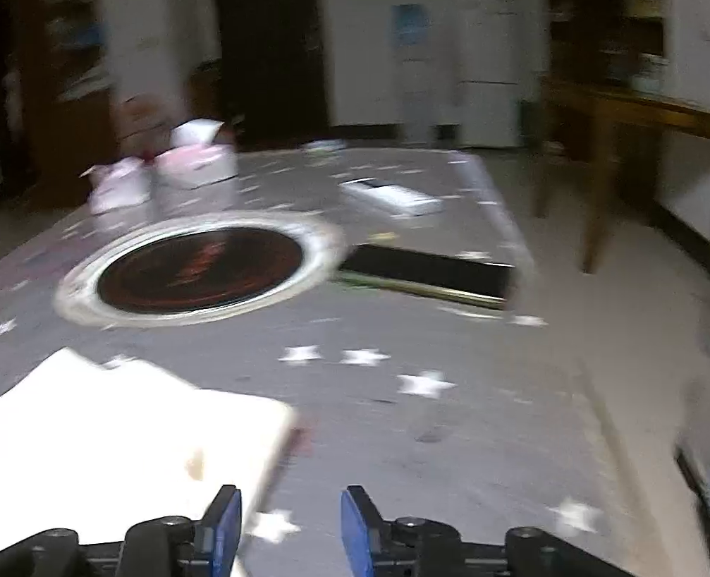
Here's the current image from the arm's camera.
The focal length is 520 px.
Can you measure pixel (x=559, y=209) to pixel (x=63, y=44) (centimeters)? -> 366.1 centimeters.
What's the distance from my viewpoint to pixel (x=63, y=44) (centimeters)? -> 325.5 centimeters.
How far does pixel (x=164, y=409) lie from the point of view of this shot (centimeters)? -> 29.7 centimeters.
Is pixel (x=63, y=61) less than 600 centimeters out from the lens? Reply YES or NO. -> YES.
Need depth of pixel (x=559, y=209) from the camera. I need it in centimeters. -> 296.7 centimeters.
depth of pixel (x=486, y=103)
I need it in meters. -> 4.308 meters.
